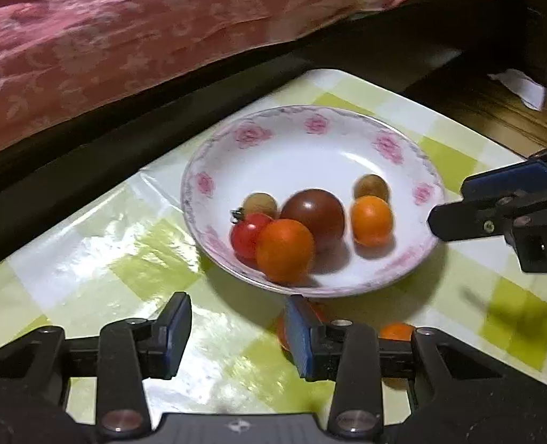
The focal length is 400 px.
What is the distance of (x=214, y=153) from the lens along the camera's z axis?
0.297 meters

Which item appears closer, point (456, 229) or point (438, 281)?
point (456, 229)

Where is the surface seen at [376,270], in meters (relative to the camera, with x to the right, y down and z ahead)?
(0.065, 0.030, 0.241)

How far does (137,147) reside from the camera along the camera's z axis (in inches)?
12.17

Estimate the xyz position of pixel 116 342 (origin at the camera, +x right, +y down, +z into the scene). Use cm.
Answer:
(-3.9, 3.0, 9.0)

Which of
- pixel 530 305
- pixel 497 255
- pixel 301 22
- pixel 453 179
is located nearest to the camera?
pixel 530 305

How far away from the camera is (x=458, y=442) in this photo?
1.97 inches

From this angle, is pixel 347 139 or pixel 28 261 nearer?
pixel 28 261

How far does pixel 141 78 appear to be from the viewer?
0.967 feet

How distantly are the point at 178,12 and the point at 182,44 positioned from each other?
0.095 feet

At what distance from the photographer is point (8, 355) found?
0.239 feet

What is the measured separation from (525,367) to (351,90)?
31.3 cm

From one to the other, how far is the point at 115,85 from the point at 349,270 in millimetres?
221

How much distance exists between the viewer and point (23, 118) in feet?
0.764

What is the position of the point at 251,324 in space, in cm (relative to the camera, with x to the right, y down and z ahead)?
(-1.3, 6.1, 23.2)

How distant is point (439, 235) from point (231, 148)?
0.179 metres

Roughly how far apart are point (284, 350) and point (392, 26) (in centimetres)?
50.2

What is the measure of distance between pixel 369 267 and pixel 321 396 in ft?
0.289

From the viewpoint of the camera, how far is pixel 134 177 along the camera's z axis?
11.83 inches

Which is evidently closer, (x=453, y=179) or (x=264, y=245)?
(x=264, y=245)

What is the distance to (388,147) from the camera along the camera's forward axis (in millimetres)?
305

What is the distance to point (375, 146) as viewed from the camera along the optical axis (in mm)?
312

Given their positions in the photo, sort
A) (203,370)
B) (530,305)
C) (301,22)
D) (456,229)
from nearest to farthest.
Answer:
(456,229) < (203,370) < (530,305) < (301,22)
